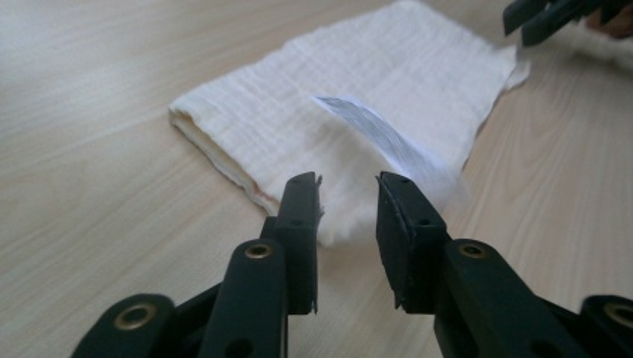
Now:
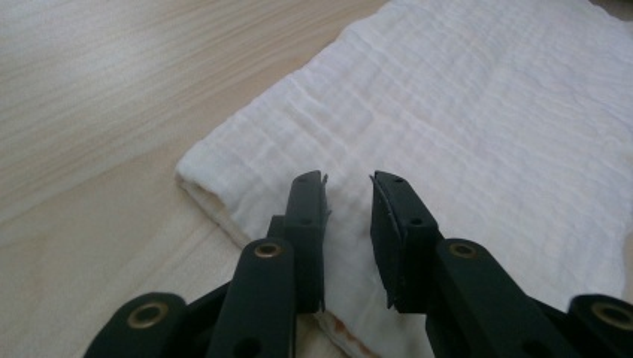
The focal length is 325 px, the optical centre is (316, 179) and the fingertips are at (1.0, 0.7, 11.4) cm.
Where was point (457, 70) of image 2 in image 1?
[361, 68]
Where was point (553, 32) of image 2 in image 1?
[443, 51]
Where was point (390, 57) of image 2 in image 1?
[314, 58]
